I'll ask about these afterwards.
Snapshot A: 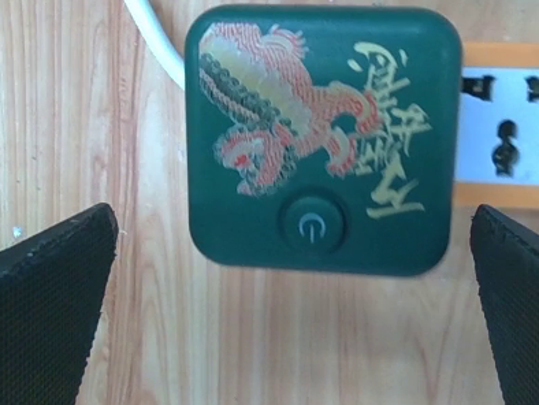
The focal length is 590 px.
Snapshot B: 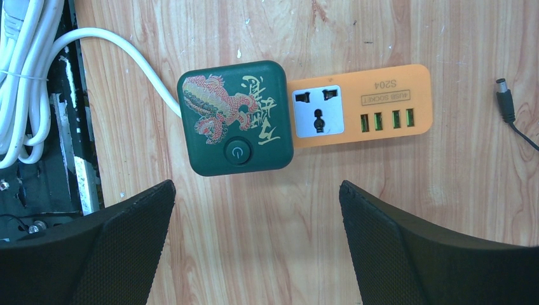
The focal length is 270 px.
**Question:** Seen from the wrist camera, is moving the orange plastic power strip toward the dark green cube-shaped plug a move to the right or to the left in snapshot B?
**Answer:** left

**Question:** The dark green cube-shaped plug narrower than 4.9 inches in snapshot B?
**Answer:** Yep

